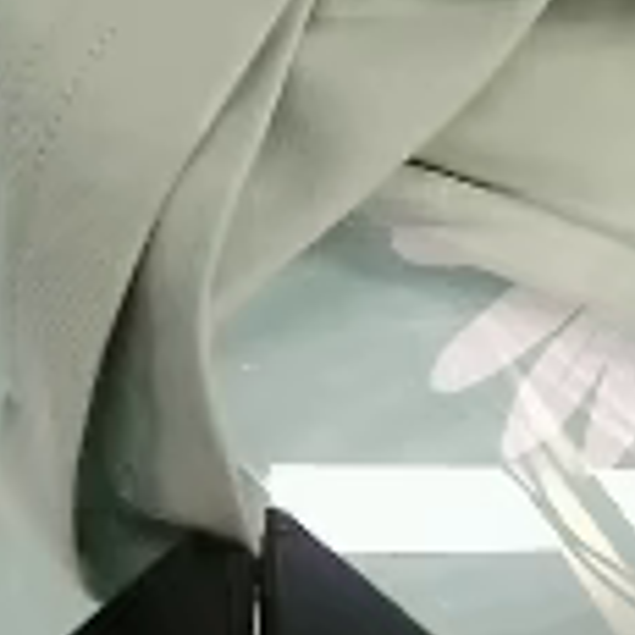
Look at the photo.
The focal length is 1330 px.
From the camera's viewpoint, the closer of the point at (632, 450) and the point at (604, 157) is the point at (604, 157).
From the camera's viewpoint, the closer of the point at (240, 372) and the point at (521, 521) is the point at (240, 372).
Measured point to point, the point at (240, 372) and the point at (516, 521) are 2.8 in apart.
